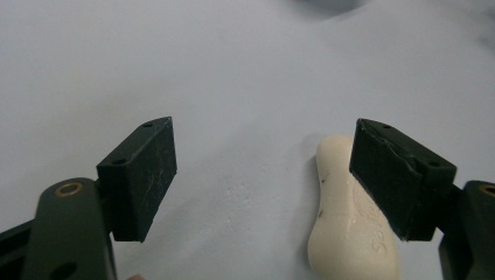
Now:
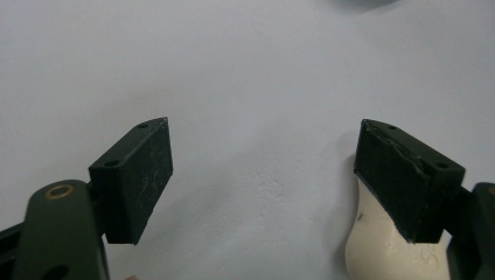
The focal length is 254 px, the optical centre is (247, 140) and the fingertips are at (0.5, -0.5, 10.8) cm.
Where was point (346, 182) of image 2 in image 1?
[309, 182]
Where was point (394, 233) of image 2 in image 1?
[349, 228]
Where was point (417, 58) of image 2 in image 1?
[372, 63]
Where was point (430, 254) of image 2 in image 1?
[379, 244]
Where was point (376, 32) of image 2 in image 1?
[336, 38]
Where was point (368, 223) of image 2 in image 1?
[327, 219]
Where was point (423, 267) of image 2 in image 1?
[373, 256]
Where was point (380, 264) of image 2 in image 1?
[337, 256]
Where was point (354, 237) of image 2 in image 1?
[315, 233]
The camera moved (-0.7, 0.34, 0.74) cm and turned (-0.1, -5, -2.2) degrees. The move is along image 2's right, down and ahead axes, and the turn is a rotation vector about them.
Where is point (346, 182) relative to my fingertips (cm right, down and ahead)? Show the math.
Same point in image 1: (309, 182)
Lens distortion: small
Without the rotation = (309, 182) rotated by (0.1, 5, 2.2) degrees = (331, 185)
Disparity in x = 331 - 346 = -15 px
Pixels from centre = 331 - 247 = 84 px
Depth = (focal length * move right - pixels from centre * move ahead) / disparity = (254 * (-0.7) - 84 * 0.74) / (-15) = (-177.8 - 62.16) / (-15) = -239.96 / (-15) = 16.0 cm
Right of the camera = (x - centre x) * depth / focal length = (346 - 247) * 16.0 / 254 = 6.2 cm
Down from the camera = (y - centre y) * depth / focal length = (182 - 140) * 16.0 / 254 = 2.6 cm
Offset = (right, down, depth) - fingertips = (6.2, 2.6, 16.0) - (0.5, -0.5, 10.8) = (5.7, 3.1, 5.2) cm
Would closing now pinch that exact spot? no
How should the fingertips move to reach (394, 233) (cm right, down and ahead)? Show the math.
Same point in image 1: (349, 228)
Lens distortion: small
Without the rotation = (349, 228) rotated by (0.1, 5, 2.2) degrees = (372, 235)
Disparity in x = 372 - 394 = -22 px
Pixels from centre = 372 - 247 = 125 px
Depth = (focal length * move right - pixels from centre * move ahead) / disparity = (254 * (-0.7) - 125 * 0.74) / (-22) = (-177.8 - 92.5) / (-22) = -270.3 / (-22) = 12.3 cm
Right of the camera = (x - centre x) * depth / focal length = (394 - 247) * 12.3 / 254 = 7.1 cm
Down from the camera = (y - centre y) * depth / focal length = (233 - 140) * 12.3 / 254 = 4.5 cm
Offset = (right, down, depth) - fingertips = (7.1, 4.5, 12.3) - (0.5, -0.5, 10.8) = (6.6, 5.0, 1.5) cm
Would closing now pinch that exact spot? no
